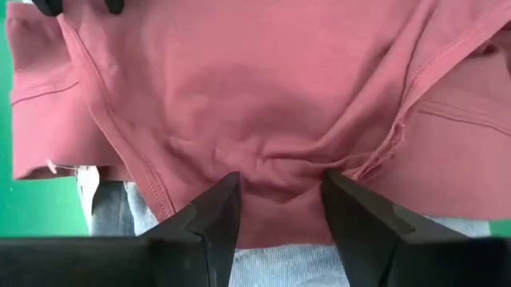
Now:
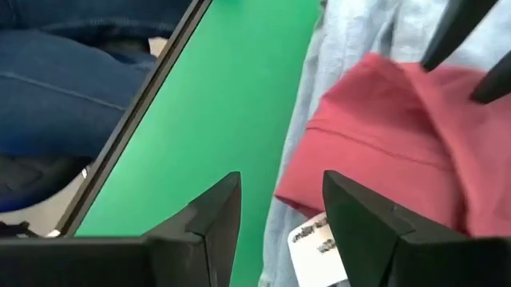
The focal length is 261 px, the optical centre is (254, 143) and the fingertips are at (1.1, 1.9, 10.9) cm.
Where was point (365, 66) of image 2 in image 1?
[11, 20]
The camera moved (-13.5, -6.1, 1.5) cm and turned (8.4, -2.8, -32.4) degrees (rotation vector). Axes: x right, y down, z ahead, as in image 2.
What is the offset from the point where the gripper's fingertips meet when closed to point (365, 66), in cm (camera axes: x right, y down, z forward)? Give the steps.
Same point in image 1: (11, 20)
Lens distortion: small
Corrected for the turn = (11, 20) rotated by (-8.4, 2.8, 32.4) degrees = (132, -27)
Shift in x = 132 - 365 = -233 px
Pixels from centre = 132 - 254 = -122 px
Depth = (focal length * move right - pixels from centre * move ahead) / shift = (261 * (-13.5) - (-122) * 1.5) / (-233) = (-3523.5 - (-183)) / (-233) = -3340.5 / (-233) = 14.3 cm
Right of the camera = (x - centre x) * depth / focal length = (365 - 254) * 14.3 / 261 = 6.1 cm
Down from the camera = (y - centre y) * depth / focal length = (66 - 143) * 14.3 / 261 = -4.2 cm
Offset = (right, down, depth) - fingertips = (6.1, -4.2, 14.3) - (1.1, 1.9, 10.9) = (5.0, -6.1, 3.4) cm
Between the fingers? no
